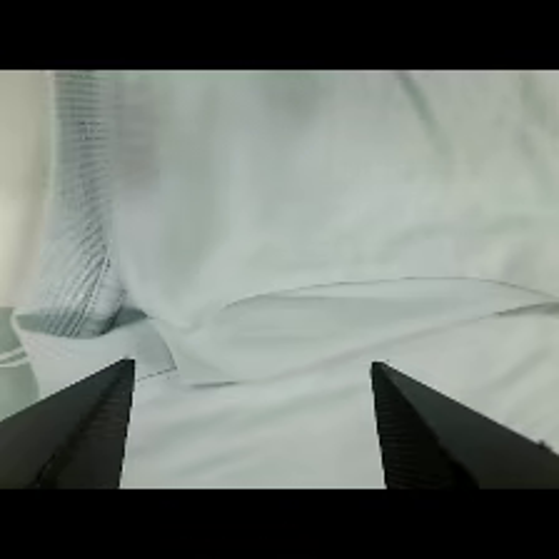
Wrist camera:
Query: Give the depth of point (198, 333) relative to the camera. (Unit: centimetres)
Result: Around 23.4 cm.
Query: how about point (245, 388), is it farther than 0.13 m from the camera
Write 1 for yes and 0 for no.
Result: 1
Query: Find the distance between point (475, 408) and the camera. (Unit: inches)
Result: The camera is 11.7 in from point (475, 408).
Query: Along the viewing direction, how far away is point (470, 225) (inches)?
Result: The depth is 9.9 in.
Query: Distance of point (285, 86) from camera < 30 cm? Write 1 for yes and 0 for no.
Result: 1
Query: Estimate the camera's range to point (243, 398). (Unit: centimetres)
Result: Point (243, 398) sits about 25.4 cm away.
